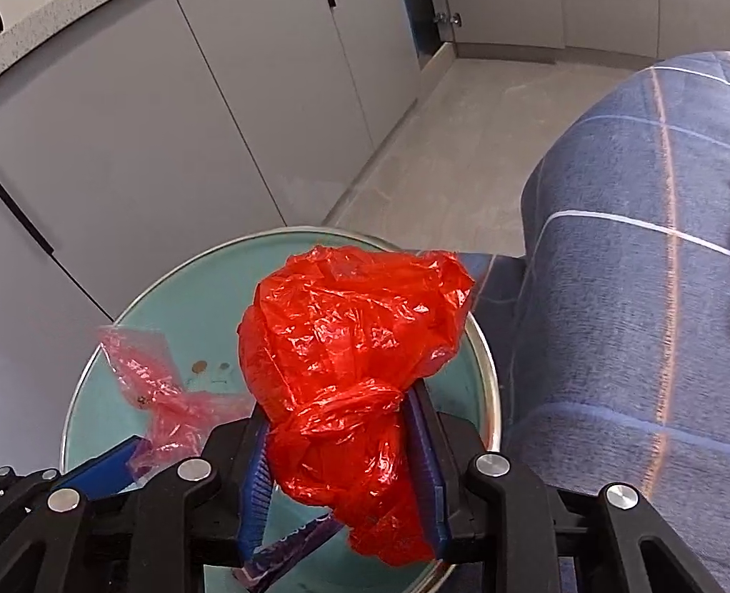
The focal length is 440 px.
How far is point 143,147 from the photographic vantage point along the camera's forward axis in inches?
22.52

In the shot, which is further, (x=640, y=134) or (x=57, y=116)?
(x=57, y=116)

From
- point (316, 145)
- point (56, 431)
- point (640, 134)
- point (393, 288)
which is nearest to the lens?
point (393, 288)

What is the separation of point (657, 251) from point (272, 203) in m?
0.802

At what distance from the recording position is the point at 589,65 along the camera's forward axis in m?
1.403

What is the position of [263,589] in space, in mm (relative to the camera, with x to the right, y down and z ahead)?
(-59, 181, 223)

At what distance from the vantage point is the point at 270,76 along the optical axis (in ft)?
2.502

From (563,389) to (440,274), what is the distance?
0.194ft

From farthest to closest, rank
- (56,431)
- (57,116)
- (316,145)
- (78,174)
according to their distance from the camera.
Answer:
(316,145), (56,431), (78,174), (57,116)

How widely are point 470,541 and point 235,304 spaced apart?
0.771 ft

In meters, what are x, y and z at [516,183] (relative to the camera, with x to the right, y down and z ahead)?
(0.410, -0.300, 1.115)

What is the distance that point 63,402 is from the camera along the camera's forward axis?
542 millimetres

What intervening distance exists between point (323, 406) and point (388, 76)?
4.068 ft

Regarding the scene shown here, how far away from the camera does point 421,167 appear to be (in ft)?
4.018

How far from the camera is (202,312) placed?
10.55 inches

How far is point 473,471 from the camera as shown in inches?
3.00

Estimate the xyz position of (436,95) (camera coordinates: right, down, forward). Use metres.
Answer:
(0.267, -0.720, 1.463)

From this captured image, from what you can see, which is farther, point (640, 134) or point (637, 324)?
point (640, 134)

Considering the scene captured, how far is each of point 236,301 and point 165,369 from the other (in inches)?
3.06

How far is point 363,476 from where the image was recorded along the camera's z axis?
10.0cm

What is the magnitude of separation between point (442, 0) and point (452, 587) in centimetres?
183.4

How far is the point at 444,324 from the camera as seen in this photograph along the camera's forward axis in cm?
11.7

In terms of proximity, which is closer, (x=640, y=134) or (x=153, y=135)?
(x=640, y=134)
